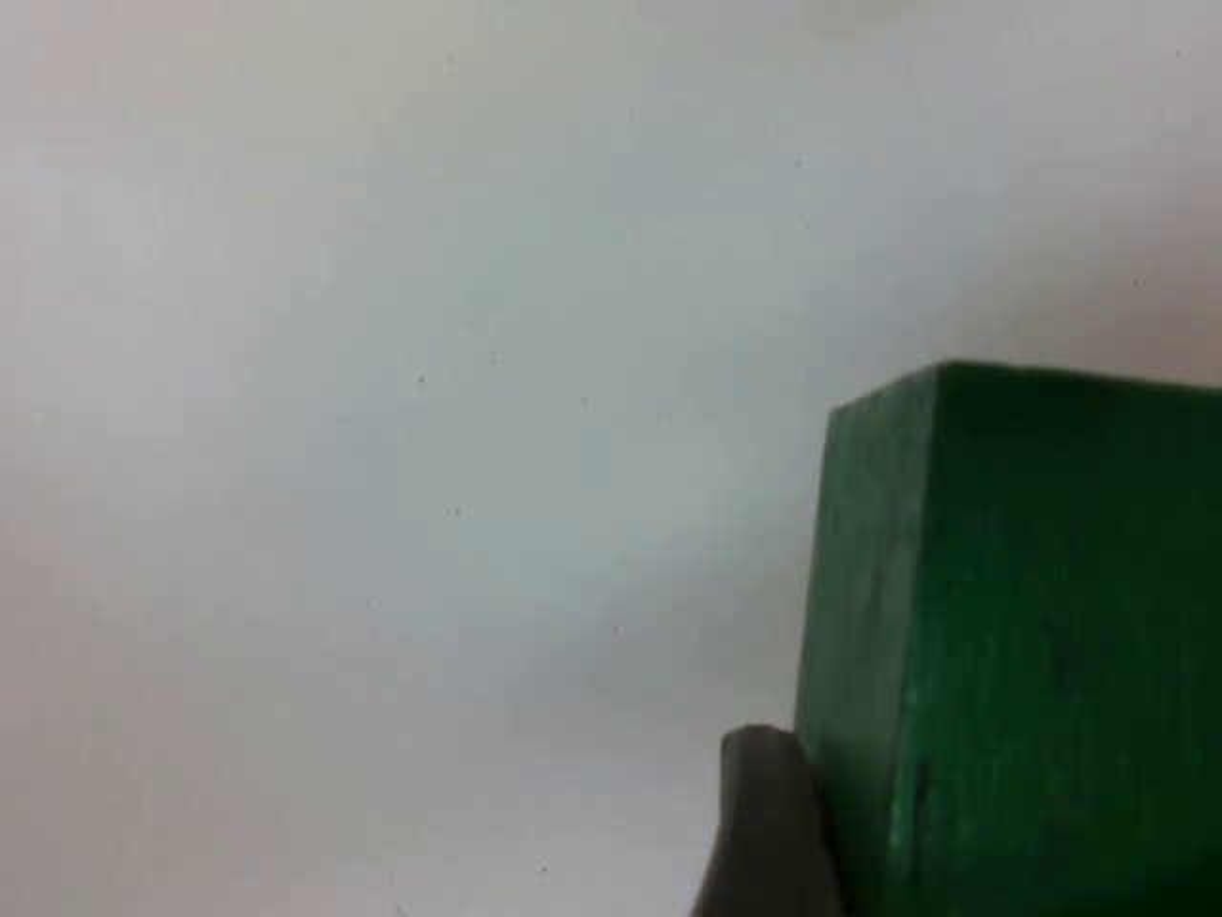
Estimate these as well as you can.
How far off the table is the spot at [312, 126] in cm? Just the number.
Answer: 0.0
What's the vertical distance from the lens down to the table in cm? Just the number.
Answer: 30.6
